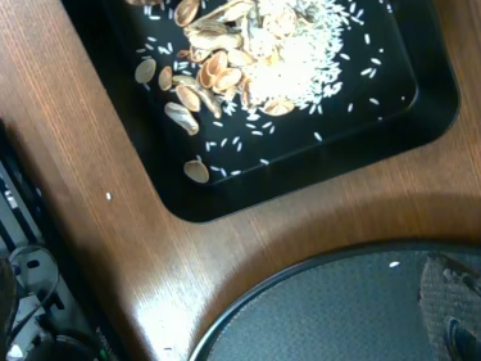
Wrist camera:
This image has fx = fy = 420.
What forward distance along the gripper's pointing direction separates the fingertips from the shallow black tray located at (x=370, y=134), in centimeters? Answer: 17.8 cm.
What's the left-right separation from the fingertips to the shallow black tray located at (x=370, y=134), in centimeters? Answer: Right 9.9 cm.
